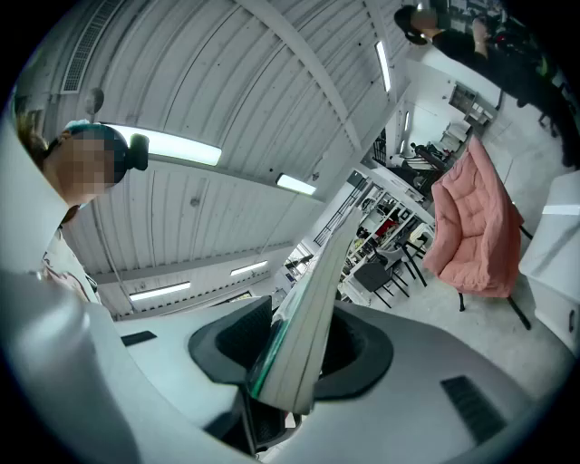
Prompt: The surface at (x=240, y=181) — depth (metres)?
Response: Roughly 1.86 meters from the viewpoint.

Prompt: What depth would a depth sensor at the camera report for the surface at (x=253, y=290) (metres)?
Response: 4.33 meters, roughly.

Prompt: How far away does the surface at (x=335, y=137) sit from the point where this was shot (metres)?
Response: Close to 2.66 meters.

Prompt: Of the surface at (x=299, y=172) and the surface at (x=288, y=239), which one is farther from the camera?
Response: The surface at (x=288, y=239), I'd say.

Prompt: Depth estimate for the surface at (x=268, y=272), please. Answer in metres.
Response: Its depth is about 4.73 meters.

